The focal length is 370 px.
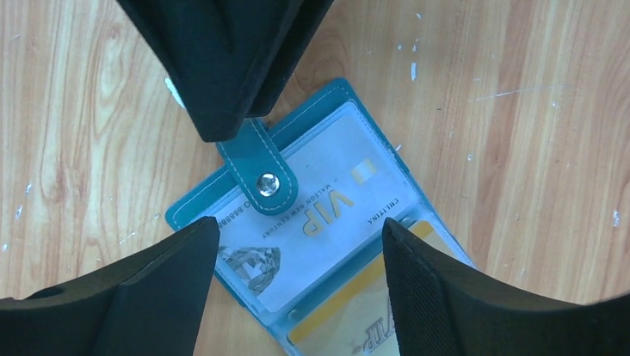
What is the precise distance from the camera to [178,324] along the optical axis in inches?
4.23

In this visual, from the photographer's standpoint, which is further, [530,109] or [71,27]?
[530,109]

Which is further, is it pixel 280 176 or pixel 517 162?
pixel 517 162

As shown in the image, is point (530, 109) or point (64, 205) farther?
point (530, 109)

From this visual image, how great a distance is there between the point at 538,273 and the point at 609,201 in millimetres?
60

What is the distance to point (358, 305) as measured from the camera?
0.174 meters

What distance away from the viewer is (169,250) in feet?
0.346

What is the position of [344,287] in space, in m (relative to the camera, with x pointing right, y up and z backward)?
(0.014, -0.052, -0.174)

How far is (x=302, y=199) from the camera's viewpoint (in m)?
0.168

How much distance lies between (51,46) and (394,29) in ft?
0.499

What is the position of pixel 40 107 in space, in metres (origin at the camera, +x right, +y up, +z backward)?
(-0.116, 0.030, -0.154)

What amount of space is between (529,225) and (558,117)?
61 millimetres

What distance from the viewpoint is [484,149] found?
0.195 metres

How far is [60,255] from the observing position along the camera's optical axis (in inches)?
6.37

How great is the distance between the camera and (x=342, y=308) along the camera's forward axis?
173 millimetres

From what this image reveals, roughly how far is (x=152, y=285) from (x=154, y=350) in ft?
0.056

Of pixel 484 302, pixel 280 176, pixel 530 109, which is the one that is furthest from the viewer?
pixel 530 109

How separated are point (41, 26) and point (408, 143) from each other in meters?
0.170

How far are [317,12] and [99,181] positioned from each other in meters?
0.119

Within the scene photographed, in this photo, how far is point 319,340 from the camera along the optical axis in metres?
0.172

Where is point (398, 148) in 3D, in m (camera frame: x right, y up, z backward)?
(0.042, 0.015, -0.186)

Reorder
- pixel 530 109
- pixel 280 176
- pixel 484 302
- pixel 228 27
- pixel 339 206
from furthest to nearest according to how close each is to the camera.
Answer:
pixel 530 109 > pixel 339 206 > pixel 280 176 > pixel 228 27 > pixel 484 302

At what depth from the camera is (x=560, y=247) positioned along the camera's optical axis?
21.2 centimetres
